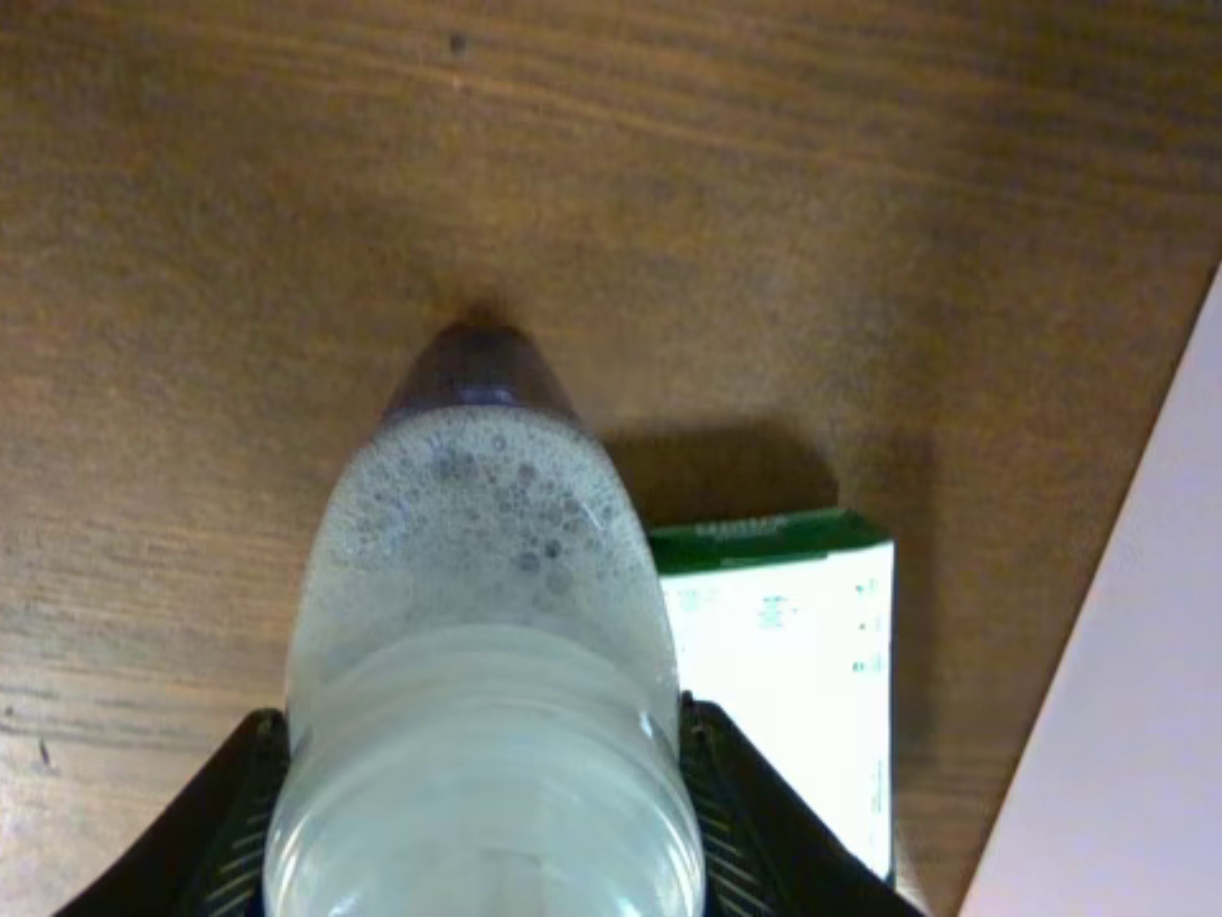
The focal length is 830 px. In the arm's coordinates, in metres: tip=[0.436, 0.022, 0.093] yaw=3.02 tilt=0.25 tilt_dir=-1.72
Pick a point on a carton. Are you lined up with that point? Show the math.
Carton: at (785, 650)
Where the gripper would land: (487, 753)
Offset right in the picture ≈ 0.062 m
Offset up in the picture ≈ -0.022 m (measured parallel to the ground, though from here the point appears above the landing spot)
Picture right, in the arm's axes = (cos(yaw), sin(yaw)) = (cos(3.02), sin(3.02)) = (-0.993, 0.121)
Picture up, in the arm's axes = (-sin(yaw), cos(yaw)) = (-0.121, -0.993)
Move = offset right * picture right + offset up * picture up = 0.062 * (-0.993, 0.121) + (-0.022) * (-0.121, -0.993) = (-0.059, 0.029) m
Target = tip + move = (0.436, 0.022) + (-0.059, 0.029) = (0.377, 0.051) m
Distance to move = sqrt((-0.059)^2 + 0.029^2) = 0.066 m
Lined up (within 0.02 m)? 0.066 >= 0.02, so no
